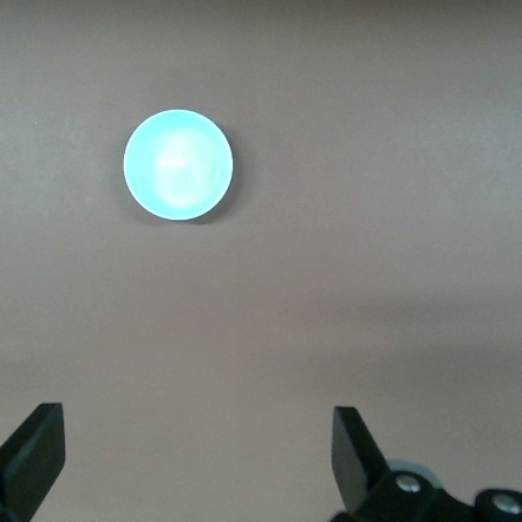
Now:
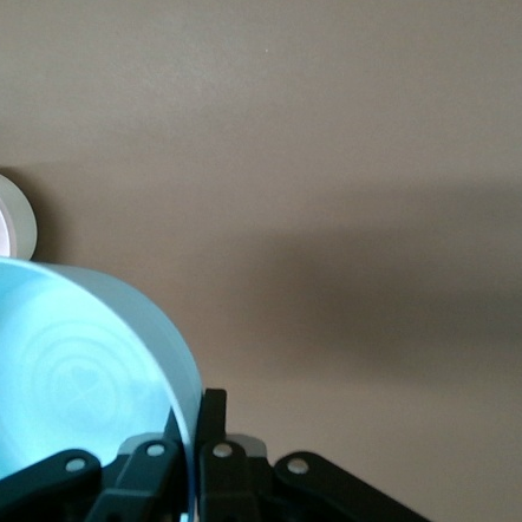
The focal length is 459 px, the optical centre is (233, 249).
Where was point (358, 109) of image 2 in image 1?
[87, 163]
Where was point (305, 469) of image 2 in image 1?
on the gripper
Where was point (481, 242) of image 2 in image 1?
[160, 241]
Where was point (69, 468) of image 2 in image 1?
on the gripper
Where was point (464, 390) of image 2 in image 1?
[161, 337]
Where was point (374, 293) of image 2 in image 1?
[103, 275]
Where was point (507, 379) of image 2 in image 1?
[185, 328]
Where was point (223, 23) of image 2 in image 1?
[8, 110]
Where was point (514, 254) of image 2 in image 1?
[179, 248]
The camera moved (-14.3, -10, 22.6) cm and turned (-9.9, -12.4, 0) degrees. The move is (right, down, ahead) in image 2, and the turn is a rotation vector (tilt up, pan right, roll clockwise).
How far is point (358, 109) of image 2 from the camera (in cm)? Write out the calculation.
Match in image 1: (87, 163)
Lens distortion: small
Corrected for the turn = (87, 163) rotated by (9.9, 12.4, 0) degrees = (187, 83)
Shift in x = 187 - 358 = -171 px
Pixels from centre = 187 - 233 = -46 px
Depth = (focal length * move right - pixels from centre * move ahead) / shift = (459 * (-14.3) - (-46) * 22.6) / (-171) = (-6563.7 - (-1039.6)) / (-171) = -5524.1 / (-171) = 32.3 cm
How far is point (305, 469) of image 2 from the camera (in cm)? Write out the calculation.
Match in image 1: it moves with the camera, so can't triangulate
Depth: about 10.8 cm
